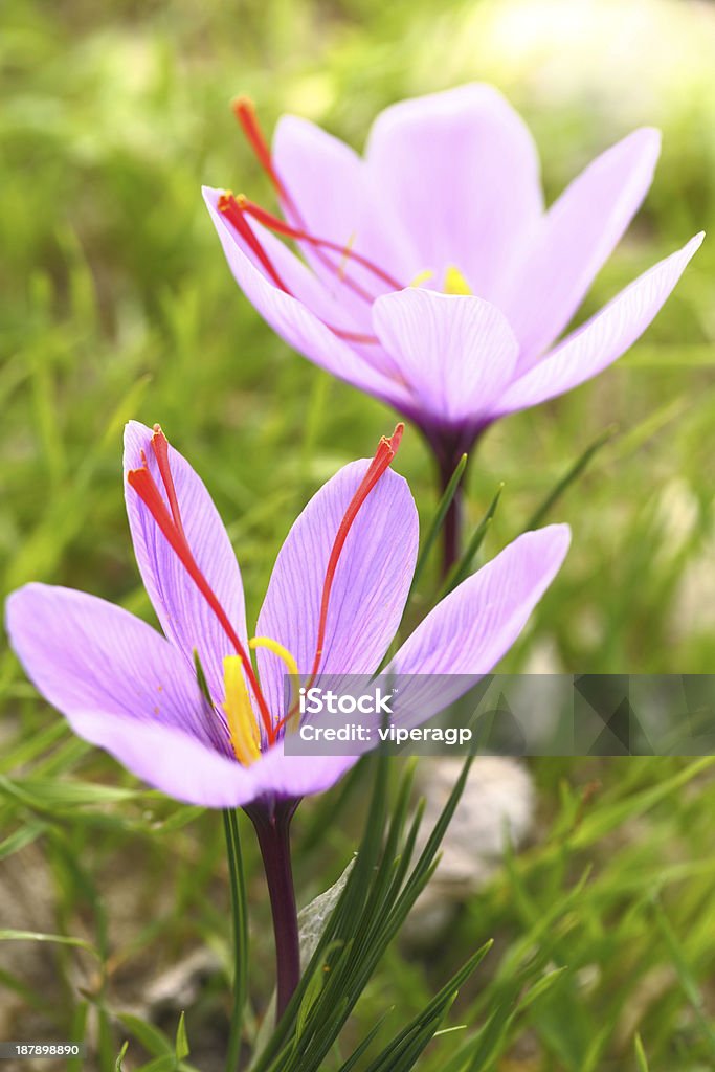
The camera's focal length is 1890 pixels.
Q: Compare the depth of the red stigma thread @ (184, 551) and the saffron crocus flower @ (441, 261); which is closer to the camera?
A: the red stigma thread
Q: Depth of the narrow green leaf @ (439, 519) from the viewer? [cm] Round it.
A: 17 centimetres
Q: Estimate the distance between the camera and the flower stem @ (281, 894). [cm] Round it.
A: 16 centimetres
Q: Relative to the camera, is pixel (392, 241) farther off than the yellow anther @ (240, 713)?
A: yes
Q: Distance, the saffron crocus flower @ (441, 261) to the narrow green leaf @ (439, 519)? [cm] Round it.
A: 6 centimetres
Q: How long would a straight line from the purple petal @ (143, 704) to the flower stem @ (281, 894) be? [cm] Round it.
A: 2 centimetres
